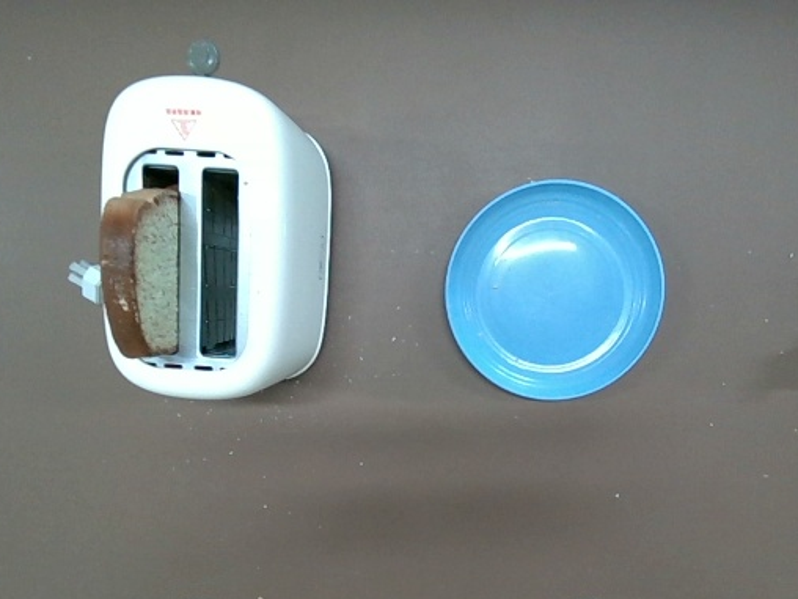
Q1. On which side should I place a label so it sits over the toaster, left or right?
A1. left

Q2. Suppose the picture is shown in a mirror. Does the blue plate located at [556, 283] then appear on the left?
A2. yes

